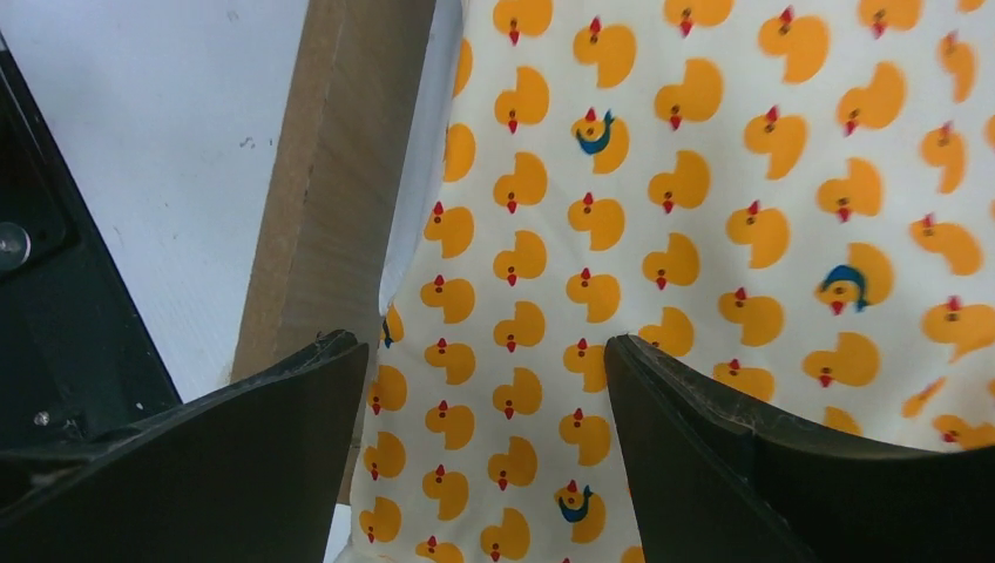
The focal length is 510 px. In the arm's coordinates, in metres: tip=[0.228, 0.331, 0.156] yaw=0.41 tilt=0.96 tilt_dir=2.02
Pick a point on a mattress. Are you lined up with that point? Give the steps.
Mattress: pixel (789, 190)
Going straight down, the gripper lands at: (488, 340)
Error right in the image ≈ 0.098 m
Error up in the image ≈ 0.048 m
Image right, in the arm's axes = (cos(yaw), sin(yaw)) = (cos(0.41), sin(0.41)) = (0.917, 0.399)
Image up, in the arm's axes = (-sin(yaw), cos(yaw)) = (-0.399, 0.917)
Move = error right · image right + error up · image up = 0.098 · (0.917, 0.399) + 0.048 · (-0.399, 0.917) = (0.071, 0.083) m
Target = tip + move = (0.228, 0.331) + (0.071, 0.083) = (0.299, 0.414) m
Length of the move = √(0.071² + 0.083²) = 0.109 m
Lined up (within 0.02 m)? 0.109 ≥ 0.02, so no
